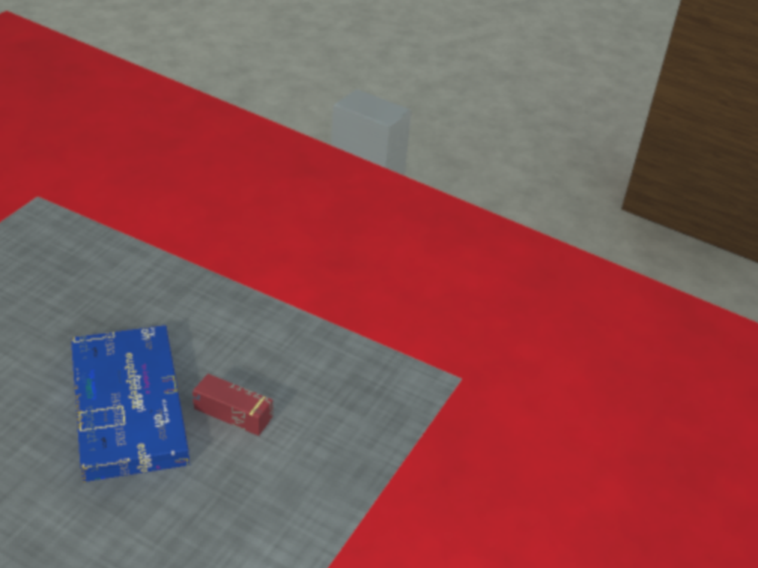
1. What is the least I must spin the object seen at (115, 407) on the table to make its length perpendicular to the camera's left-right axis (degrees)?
19
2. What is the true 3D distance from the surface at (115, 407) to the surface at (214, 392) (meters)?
0.06
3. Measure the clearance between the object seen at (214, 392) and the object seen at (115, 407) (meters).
0.01
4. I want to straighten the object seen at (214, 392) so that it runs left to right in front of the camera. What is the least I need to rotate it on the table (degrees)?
25
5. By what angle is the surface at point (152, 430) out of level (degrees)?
0
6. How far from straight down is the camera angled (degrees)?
50
